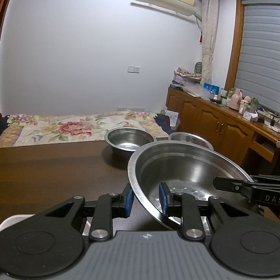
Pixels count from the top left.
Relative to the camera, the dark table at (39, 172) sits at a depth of 0.304 metres.
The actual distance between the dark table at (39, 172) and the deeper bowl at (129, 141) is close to 0.258 metres.
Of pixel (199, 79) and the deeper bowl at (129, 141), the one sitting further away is pixel (199, 79).
